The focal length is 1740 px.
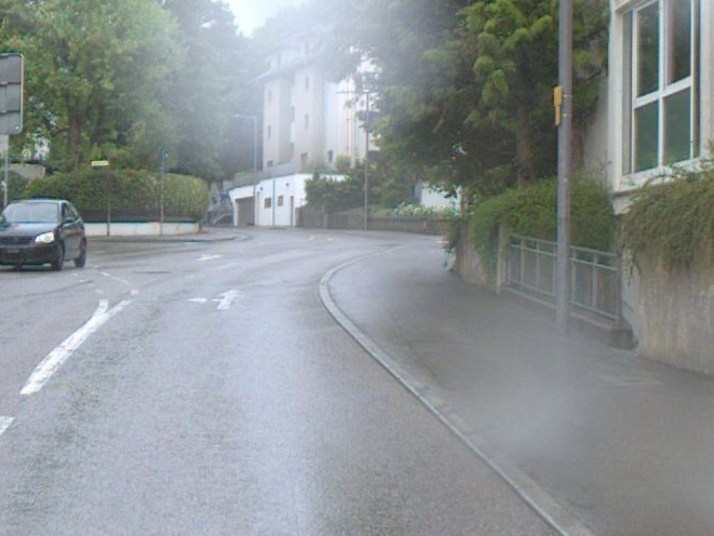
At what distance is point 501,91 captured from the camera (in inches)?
1001

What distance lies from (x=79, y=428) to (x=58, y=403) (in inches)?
54.3

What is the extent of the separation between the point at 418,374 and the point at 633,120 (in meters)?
10.7

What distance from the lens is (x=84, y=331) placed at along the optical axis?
766 inches

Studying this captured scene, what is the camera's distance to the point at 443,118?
1221 inches

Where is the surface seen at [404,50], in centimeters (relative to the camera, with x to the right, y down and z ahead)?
(71, -313, 2644)

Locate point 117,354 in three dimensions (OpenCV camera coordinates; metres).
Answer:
(-2.29, 0.79, 16.54)

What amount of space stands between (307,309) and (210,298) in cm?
272

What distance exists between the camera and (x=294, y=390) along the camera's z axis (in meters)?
14.1

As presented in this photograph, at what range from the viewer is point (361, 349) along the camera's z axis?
59.2 ft

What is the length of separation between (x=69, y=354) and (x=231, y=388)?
2.83 metres

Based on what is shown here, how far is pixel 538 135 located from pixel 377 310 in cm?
716

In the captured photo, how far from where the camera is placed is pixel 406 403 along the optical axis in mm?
13424

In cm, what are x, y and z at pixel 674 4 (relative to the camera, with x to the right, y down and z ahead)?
(462, -368, 2597)

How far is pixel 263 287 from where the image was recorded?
96.1ft

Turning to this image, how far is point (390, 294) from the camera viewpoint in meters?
26.8

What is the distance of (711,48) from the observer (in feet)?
68.8
